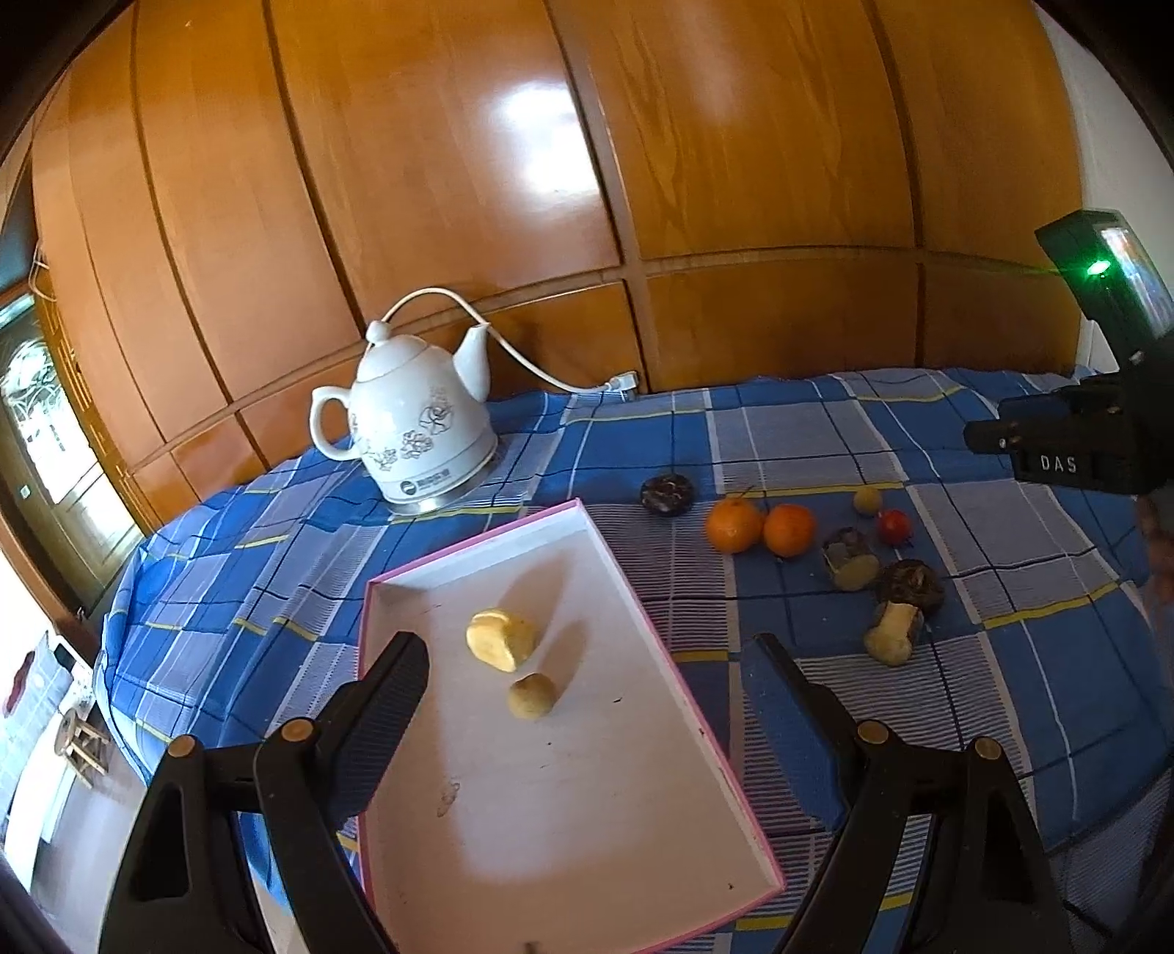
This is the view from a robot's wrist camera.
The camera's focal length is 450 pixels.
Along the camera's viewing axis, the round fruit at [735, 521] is 30 cm out.
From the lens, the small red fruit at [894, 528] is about 27 cm away.
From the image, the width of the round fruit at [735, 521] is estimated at 4 cm.
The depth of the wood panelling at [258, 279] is 51 cm.
